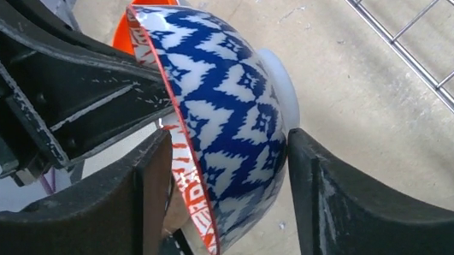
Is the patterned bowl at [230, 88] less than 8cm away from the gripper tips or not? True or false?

True

